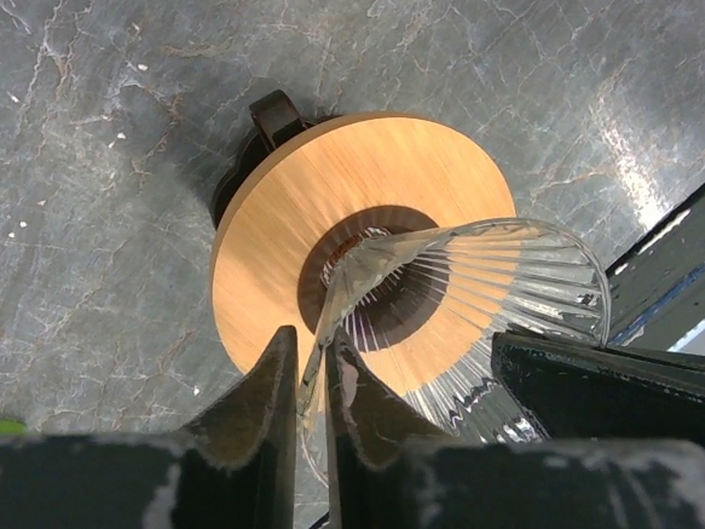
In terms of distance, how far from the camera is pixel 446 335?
210 mm

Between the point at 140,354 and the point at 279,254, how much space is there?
148 millimetres

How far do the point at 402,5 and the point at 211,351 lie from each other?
20.5cm

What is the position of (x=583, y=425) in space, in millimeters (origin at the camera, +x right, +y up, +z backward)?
(66, -46, -154)

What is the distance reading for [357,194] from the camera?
0.573 feet

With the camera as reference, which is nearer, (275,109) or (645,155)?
(275,109)

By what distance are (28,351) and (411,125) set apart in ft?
0.73

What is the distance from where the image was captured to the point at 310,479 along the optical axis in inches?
14.60

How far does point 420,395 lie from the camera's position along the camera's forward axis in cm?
21.6

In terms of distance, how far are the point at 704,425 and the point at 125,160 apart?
23.0cm

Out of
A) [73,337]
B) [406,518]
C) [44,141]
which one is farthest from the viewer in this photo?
[73,337]

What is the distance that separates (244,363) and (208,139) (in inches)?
4.43

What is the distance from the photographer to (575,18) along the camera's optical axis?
11.17 inches

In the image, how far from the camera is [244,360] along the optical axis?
7.37 inches

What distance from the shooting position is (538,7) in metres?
0.27

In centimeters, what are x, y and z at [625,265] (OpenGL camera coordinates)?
(19.5, -0.1, -38.6)

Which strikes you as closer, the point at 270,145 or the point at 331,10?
the point at 270,145

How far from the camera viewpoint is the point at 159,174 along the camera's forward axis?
241 mm

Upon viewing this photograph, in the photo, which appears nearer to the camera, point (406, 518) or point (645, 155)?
point (406, 518)

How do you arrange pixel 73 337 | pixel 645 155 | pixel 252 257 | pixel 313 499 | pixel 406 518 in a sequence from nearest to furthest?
pixel 406 518, pixel 252 257, pixel 73 337, pixel 645 155, pixel 313 499

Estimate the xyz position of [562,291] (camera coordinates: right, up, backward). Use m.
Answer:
(0.074, -0.009, -0.190)

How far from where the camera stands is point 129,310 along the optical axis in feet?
0.87

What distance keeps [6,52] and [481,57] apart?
218 millimetres
